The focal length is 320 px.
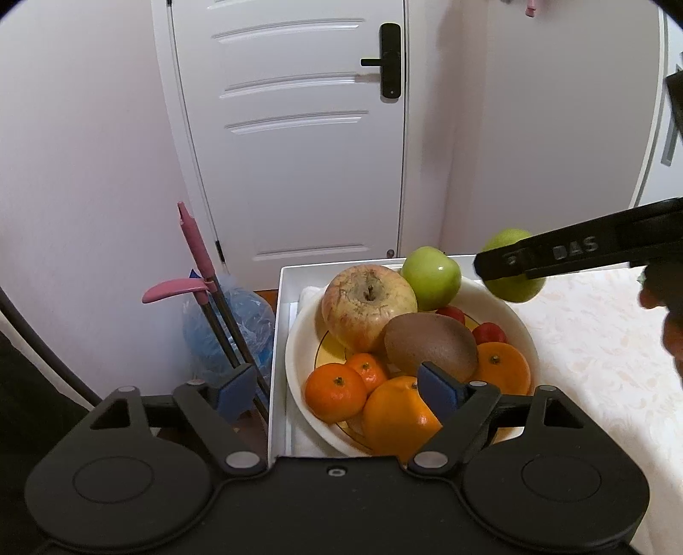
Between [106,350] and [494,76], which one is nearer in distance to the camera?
[106,350]

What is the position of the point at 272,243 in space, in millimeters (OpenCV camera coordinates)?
(-269, -215, 1283)

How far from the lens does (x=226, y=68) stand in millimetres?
798

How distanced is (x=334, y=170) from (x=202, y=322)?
699mm

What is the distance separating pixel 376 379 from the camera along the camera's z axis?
0.206 meters

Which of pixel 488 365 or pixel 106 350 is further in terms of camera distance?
pixel 106 350

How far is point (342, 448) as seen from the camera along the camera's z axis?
0.169 metres

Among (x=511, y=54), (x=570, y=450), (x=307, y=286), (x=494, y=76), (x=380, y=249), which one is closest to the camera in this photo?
(x=570, y=450)

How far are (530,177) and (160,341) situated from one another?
1102 mm

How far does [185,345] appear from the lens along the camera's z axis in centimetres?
100.6

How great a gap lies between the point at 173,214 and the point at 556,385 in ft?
3.671

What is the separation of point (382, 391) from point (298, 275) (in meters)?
0.153

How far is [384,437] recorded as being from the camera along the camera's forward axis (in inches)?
6.41

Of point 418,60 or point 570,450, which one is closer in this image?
point 570,450

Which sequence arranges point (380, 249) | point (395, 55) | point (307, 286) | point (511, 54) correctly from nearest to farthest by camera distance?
point (307, 286) < point (511, 54) < point (395, 55) < point (380, 249)

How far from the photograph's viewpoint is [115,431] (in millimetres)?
60

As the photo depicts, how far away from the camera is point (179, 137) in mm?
923

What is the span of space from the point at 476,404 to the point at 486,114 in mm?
972

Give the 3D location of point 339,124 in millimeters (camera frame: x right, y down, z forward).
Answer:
(4, -585, 978)

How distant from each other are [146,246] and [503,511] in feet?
3.148

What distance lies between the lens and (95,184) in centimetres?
53.5

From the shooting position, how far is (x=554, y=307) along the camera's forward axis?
11.58 inches

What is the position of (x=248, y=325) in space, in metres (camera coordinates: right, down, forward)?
(-0.230, 0.076, 0.797)
